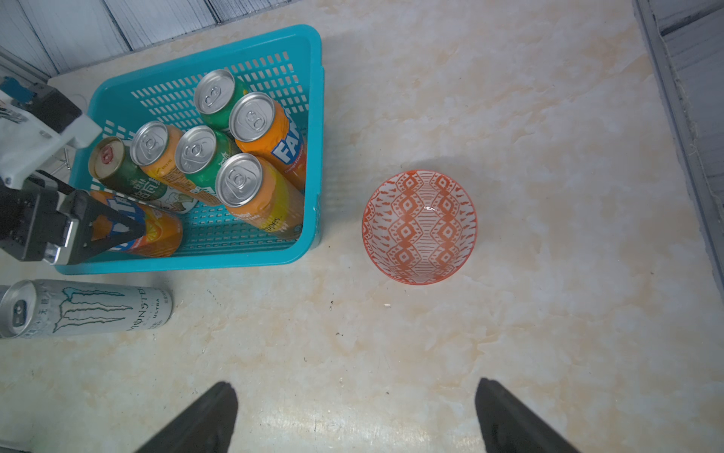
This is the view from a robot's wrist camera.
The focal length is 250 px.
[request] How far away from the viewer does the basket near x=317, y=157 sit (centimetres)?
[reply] 24.6
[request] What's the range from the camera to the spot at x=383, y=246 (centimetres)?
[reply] 29.2
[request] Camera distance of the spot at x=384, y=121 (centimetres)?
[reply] 35.6
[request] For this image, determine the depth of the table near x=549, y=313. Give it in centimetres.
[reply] 26.3
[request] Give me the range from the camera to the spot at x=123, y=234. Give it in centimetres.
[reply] 29.7
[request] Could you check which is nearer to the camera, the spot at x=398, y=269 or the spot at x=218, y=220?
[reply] spot at x=398, y=269
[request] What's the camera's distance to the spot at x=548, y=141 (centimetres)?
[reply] 29.6
